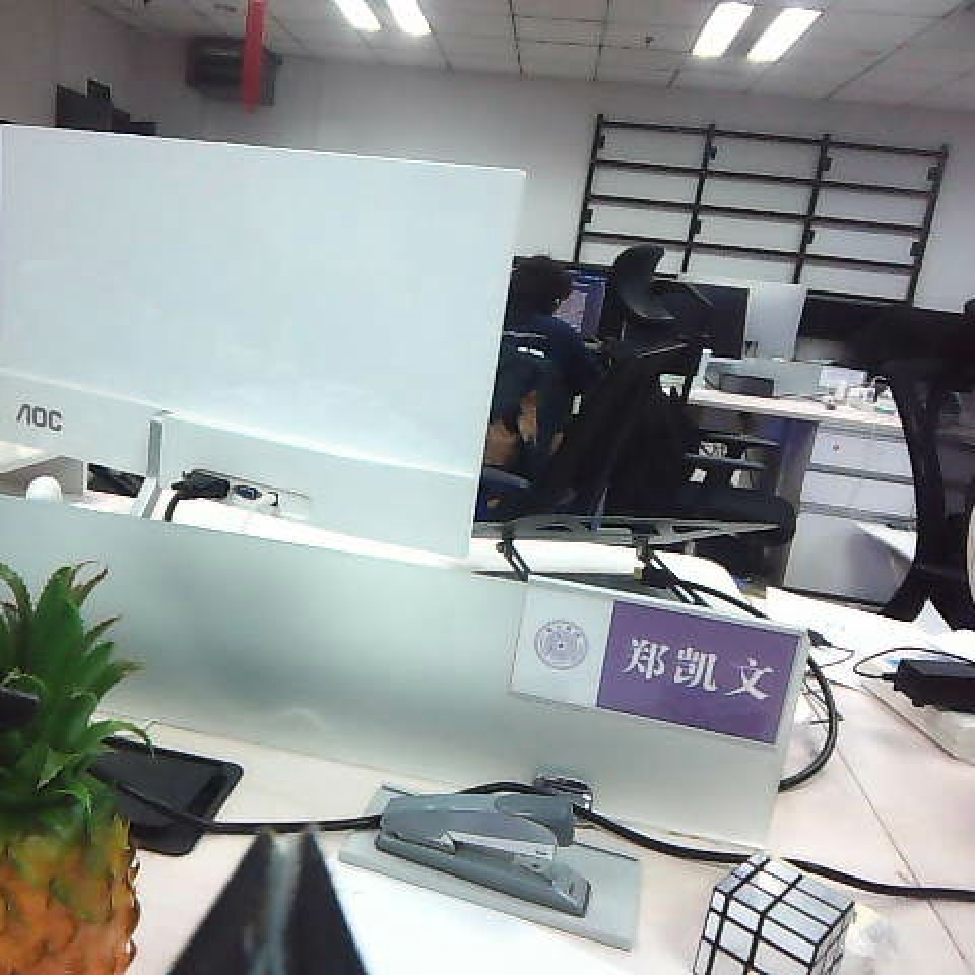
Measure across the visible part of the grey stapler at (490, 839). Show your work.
Real size: about 5.6 cm
Edges: (477, 883), (505, 794)
Size in the image = sqrt((505 - 477)^2 + (883 - 794)^2) = 93 px
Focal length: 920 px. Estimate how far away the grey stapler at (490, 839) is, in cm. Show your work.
Depth = focal length * real size / size in the image = 920 * 5.6 / 93 = 55.4 cm
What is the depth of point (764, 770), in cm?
63.0
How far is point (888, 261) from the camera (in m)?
5.894
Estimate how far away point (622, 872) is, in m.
0.595
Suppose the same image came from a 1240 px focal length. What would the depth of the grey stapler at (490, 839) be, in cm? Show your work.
Depth = focal length * real size / size in the image = 1240 * 5.6 / 93 = 74.7 cm
